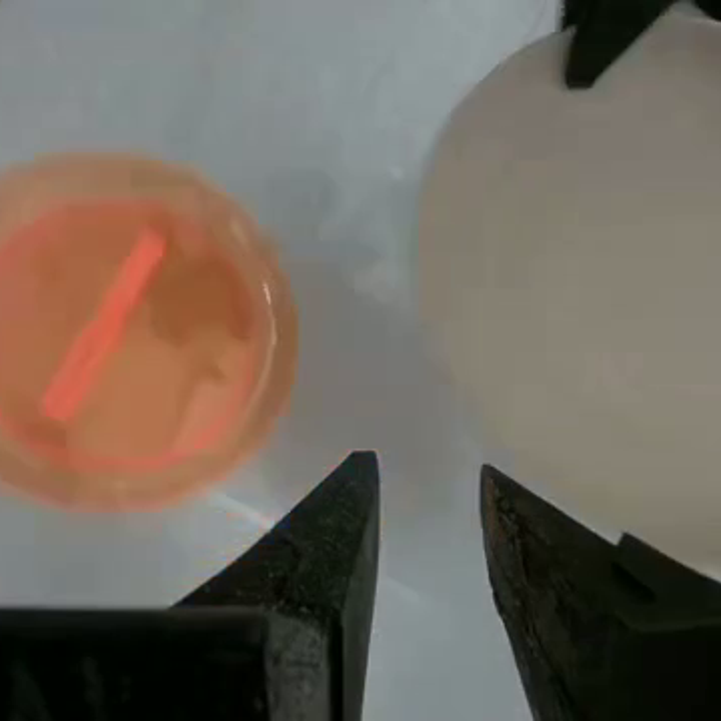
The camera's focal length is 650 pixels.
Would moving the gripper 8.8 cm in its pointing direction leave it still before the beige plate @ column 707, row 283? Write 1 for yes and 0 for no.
1
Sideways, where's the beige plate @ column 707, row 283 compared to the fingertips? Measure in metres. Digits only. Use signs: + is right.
0.122
